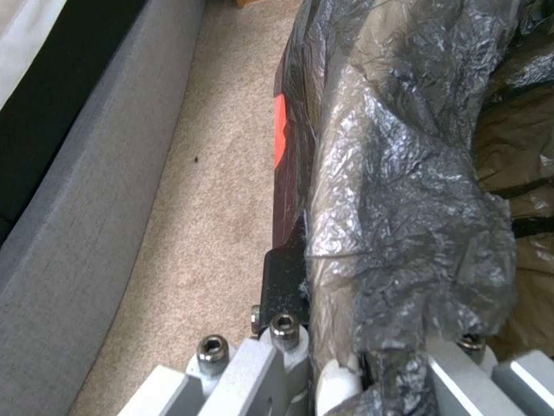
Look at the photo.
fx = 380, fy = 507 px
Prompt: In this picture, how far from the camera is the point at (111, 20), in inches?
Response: Looks like 25.0 in.

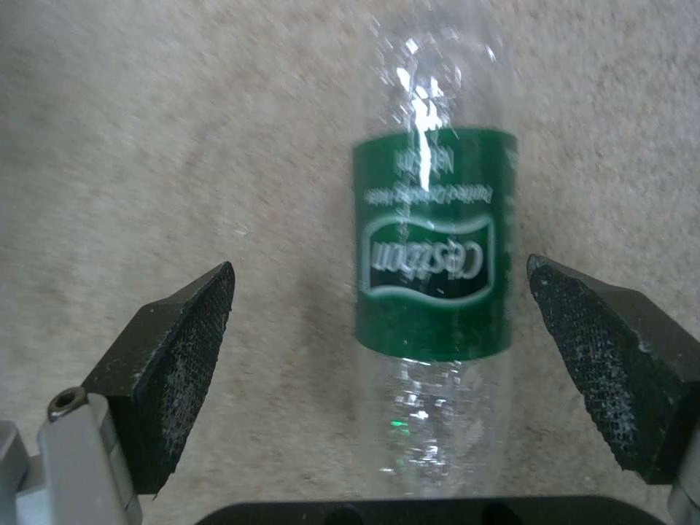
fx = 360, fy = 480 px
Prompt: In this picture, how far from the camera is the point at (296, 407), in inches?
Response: Looks like 6.7 in.

